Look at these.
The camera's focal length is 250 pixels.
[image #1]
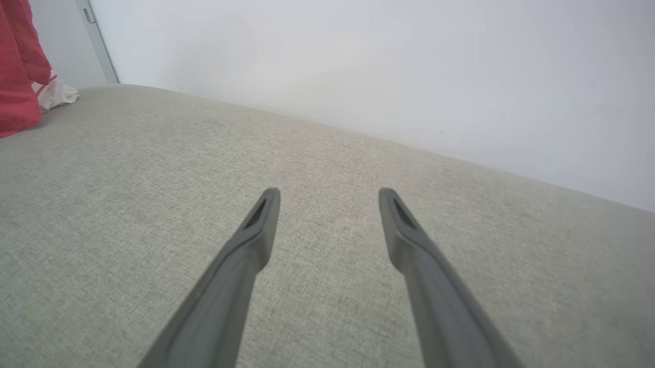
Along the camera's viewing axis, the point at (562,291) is sixteen centimetres out.
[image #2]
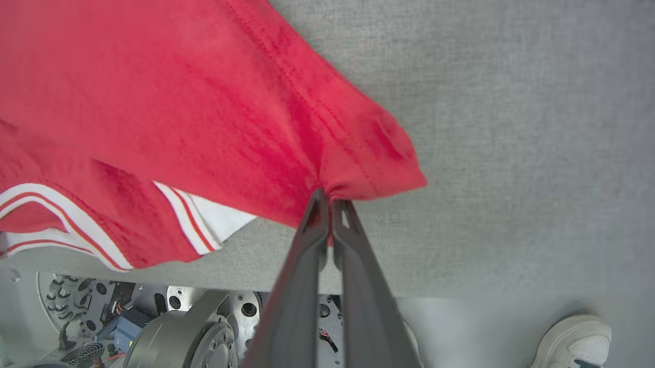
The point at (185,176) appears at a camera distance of fifteen centimetres.
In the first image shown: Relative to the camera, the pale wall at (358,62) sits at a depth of forty-six centimetres.
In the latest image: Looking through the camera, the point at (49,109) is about fourteen centimetres away.
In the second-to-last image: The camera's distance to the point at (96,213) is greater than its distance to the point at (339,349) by six centimetres.
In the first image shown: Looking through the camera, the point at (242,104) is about sixty-one centimetres away.
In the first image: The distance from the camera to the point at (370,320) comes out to fourteen centimetres.
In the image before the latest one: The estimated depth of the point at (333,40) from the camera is forty-six centimetres.
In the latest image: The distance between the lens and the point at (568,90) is twelve centimetres.
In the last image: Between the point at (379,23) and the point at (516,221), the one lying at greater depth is the point at (516,221).
